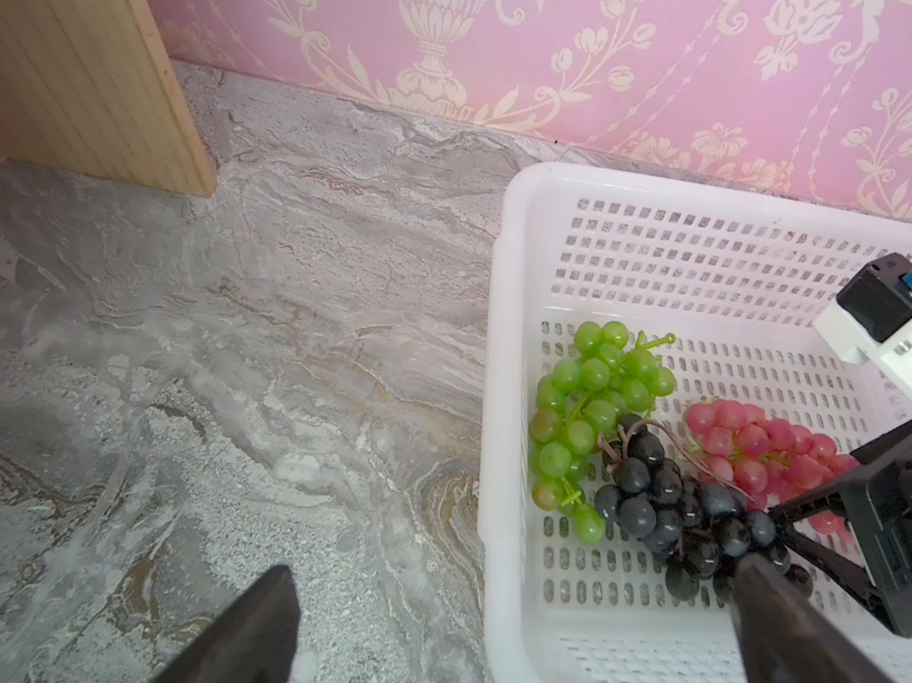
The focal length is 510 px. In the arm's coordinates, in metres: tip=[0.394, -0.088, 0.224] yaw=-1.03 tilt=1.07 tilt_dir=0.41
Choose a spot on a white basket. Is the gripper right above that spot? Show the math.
White basket: at (716, 266)
Where the gripper would land: (426, 629)
Error right in the picture ~ 0.180 m
Error up in the picture ~ 0.205 m
Picture right, in the arm's axes = (cos(yaw), sin(yaw)) = (cos(-1.03), sin(-1.03)) = (0.515, -0.857)
Picture up, in the arm's axes = (-sin(yaw), cos(yaw)) = (0.857, 0.515)
Move = error right * picture right + error up * picture up = 0.180 * (0.515, -0.857) + 0.205 * (0.857, 0.515) = (0.268, -0.049) m
Goal = tip + move = (0.394, -0.088) + (0.268, -0.049) = (0.662, -0.137) m
Length of the move = sqrt(0.268**2 + (-0.049)**2) = 0.272 m
Lined up (within 0.02 m)? 0.272 >= 0.02, so no
